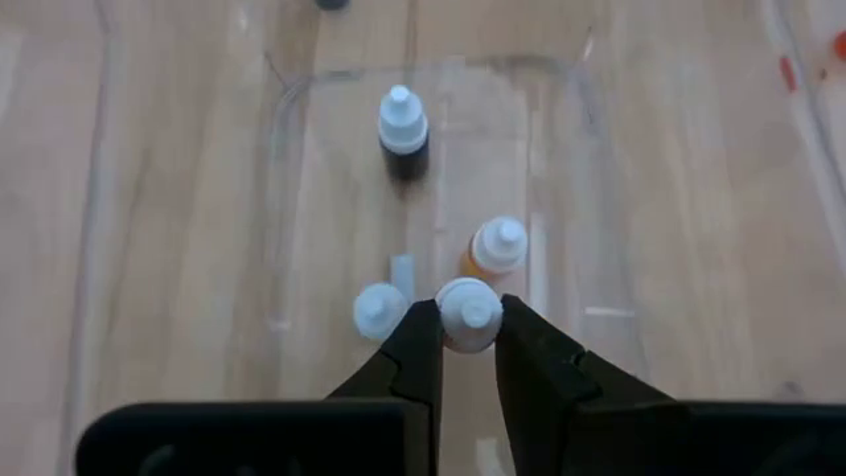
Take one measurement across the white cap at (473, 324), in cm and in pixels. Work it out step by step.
Physical size: about 1.7 cm
Endpoints: (463, 278), (479, 350)
Apparent size = sqrt((479 - 463)^2 + (350 - 278)^2) = 74 px
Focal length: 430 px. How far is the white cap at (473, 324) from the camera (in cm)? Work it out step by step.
Depth = focal length * physical size / apparent size = 430 * 1.7 / 74 = 9.9 cm
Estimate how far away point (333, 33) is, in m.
0.198
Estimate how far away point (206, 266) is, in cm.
17.3
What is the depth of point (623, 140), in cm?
18.3
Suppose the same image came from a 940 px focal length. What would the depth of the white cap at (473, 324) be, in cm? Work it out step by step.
Depth = focal length * physical size / apparent size = 940 * 1.7 / 74 = 21.6 cm
